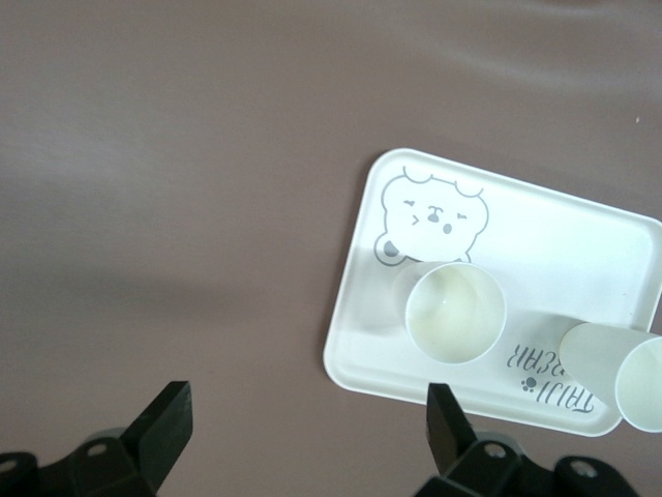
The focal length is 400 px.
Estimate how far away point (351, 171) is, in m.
0.36
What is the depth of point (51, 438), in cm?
35.0
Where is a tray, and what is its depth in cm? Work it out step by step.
Location: (579, 238)
Edge pixels: (486, 415), (543, 188)
Apparent span = √((543 - 486)² + (415 - 188)²) = 234 px
Actual span ≈ 22.3 cm
Distance from the camera = focal length · actual span / apparent span = 400 · 22.3 / 234 = 38.1 cm
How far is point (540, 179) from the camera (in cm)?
37.6
